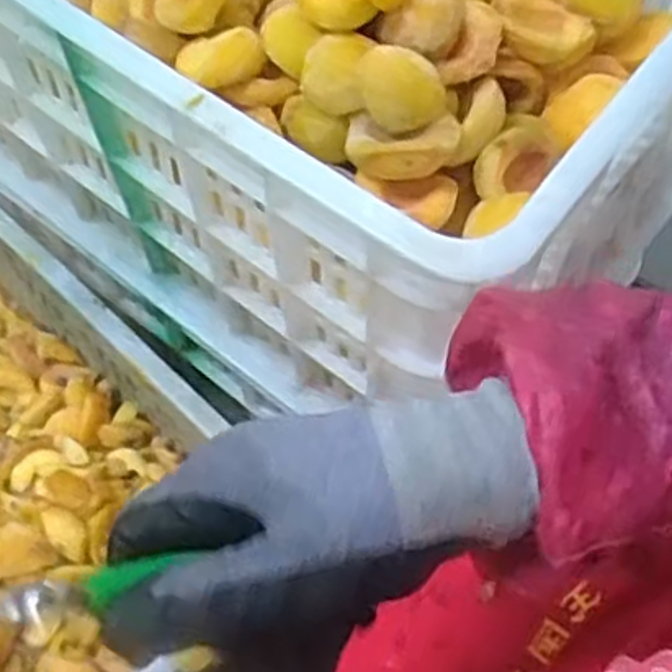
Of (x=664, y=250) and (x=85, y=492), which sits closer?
(x=85, y=492)

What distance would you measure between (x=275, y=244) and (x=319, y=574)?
9.46 inches

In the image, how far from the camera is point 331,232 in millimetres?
444

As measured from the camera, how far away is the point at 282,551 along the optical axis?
1.043 feet

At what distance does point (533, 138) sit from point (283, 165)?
0.242 meters

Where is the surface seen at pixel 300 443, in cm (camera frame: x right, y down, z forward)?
(-1.2, 3.7, 33.8)

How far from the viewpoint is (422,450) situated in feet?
1.066

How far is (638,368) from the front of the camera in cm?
33.2

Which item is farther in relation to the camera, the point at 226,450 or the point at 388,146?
the point at 388,146

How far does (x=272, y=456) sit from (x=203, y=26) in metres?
0.381

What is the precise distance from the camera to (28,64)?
1.913 feet

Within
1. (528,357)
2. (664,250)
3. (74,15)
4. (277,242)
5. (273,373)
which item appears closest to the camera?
(528,357)

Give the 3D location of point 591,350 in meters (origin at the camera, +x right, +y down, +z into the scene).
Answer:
(0.085, 0.005, 0.332)

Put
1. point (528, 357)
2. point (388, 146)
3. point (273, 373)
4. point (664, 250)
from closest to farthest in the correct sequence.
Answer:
point (528, 357), point (388, 146), point (273, 373), point (664, 250)

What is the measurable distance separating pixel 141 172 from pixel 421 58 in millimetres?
180

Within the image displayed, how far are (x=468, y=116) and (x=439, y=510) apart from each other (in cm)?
36.5

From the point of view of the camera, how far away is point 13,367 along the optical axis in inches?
34.78

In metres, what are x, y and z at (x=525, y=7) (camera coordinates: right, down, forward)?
(0.122, -0.212, 0.623)

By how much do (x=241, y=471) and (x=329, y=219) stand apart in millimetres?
138

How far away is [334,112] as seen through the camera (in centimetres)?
60.3

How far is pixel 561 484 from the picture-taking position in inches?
12.56

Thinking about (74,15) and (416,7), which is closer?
(74,15)

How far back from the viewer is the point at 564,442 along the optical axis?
32.0 cm
